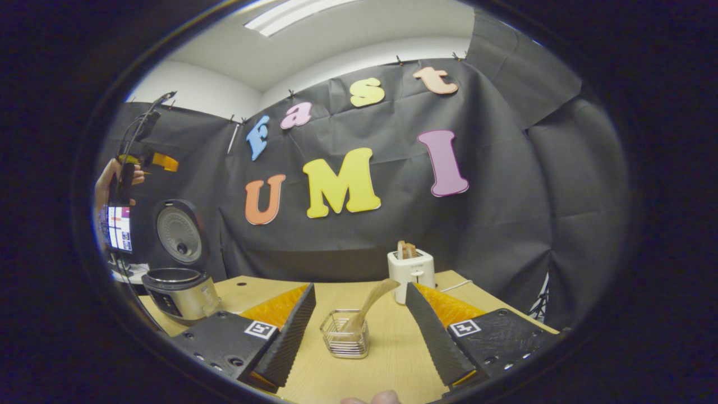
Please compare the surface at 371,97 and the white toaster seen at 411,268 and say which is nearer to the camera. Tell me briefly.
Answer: That would be the white toaster seen at 411,268.
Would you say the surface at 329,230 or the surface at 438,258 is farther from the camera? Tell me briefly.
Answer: The surface at 329,230 sits farther back.
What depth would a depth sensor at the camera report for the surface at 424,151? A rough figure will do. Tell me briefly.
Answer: Approximately 67 cm.
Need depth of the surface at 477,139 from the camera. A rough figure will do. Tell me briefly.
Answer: Approximately 59 cm.
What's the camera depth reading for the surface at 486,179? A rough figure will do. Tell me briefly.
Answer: Maybe 59 cm.
